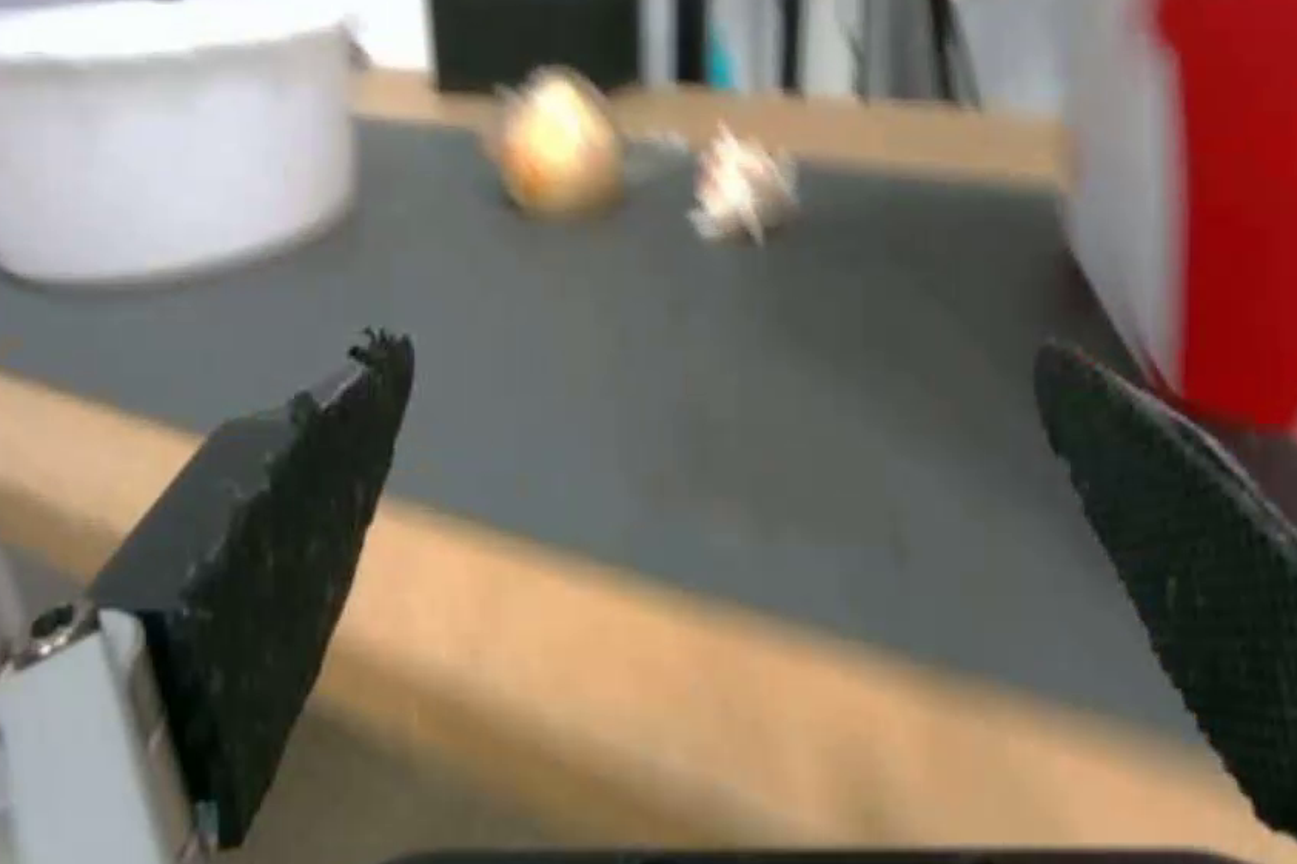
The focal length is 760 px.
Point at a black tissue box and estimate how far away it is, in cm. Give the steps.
Pixel: (502, 20)
Edge pixels: (430, 29), (640, 29)
Apparent size = 640 − 430 = 210 px
Physical size ≈ 22.1 cm
Distance = focal length × physical size / apparent size = 760 × 22.1 / 210 = 80.0 cm
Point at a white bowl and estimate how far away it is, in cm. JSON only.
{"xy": [137, 140], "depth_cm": 35.8}
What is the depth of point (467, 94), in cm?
80.8
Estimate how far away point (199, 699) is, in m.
0.073
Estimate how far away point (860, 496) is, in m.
0.253
